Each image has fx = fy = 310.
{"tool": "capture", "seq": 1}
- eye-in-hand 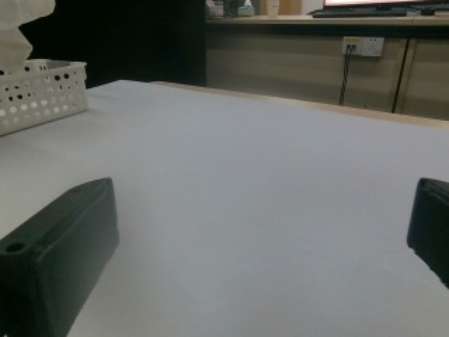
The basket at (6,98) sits 0.41 m from the camera.
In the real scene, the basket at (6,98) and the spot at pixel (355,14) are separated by 1.47 m, point to point.
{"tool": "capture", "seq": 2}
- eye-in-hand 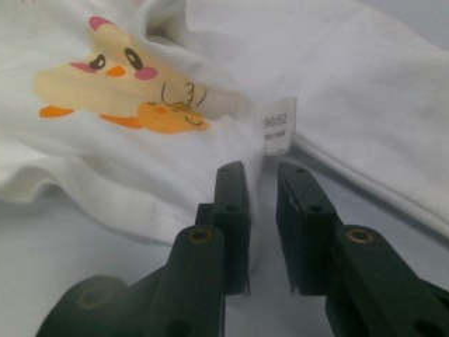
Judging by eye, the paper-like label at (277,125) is 0.12 m from the camera.
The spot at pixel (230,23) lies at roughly 0.19 m from the camera.
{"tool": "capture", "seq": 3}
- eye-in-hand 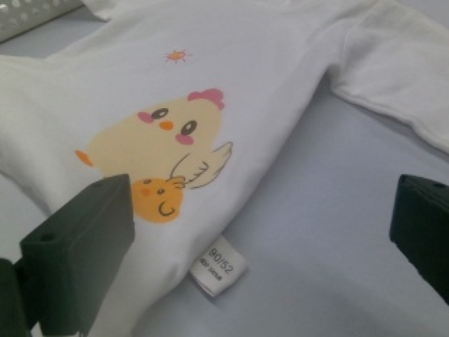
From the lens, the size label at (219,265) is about 0.14 m away.
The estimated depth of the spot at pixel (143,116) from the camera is 0.22 m.
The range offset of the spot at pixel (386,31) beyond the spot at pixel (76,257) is 0.18 m.
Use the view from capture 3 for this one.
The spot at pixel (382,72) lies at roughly 0.22 m from the camera.
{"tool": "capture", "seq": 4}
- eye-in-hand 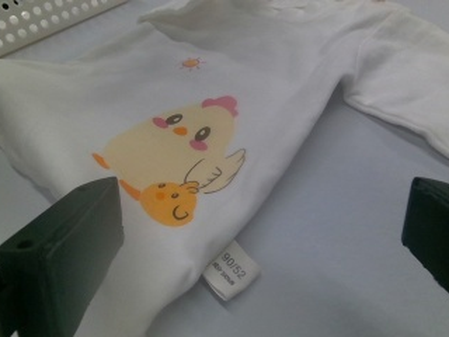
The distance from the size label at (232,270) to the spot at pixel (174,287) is 0.03 m.
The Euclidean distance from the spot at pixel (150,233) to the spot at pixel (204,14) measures 0.27 m.
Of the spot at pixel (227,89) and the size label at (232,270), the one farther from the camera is the spot at pixel (227,89).
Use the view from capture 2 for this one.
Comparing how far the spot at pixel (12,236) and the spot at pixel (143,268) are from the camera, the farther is the spot at pixel (12,236).
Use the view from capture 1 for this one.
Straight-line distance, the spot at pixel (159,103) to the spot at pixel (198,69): 1.00 m.
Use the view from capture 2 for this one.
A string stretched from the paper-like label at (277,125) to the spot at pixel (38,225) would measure 0.12 m.
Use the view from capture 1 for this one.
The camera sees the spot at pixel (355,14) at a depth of 1.39 m.
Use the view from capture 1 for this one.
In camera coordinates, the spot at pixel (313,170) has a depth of 0.30 m.
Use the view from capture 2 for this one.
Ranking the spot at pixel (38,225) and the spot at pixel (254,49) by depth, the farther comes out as the spot at pixel (254,49).
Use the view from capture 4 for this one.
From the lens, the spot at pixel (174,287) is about 0.13 m away.
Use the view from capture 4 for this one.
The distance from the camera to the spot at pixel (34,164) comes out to 0.18 m.
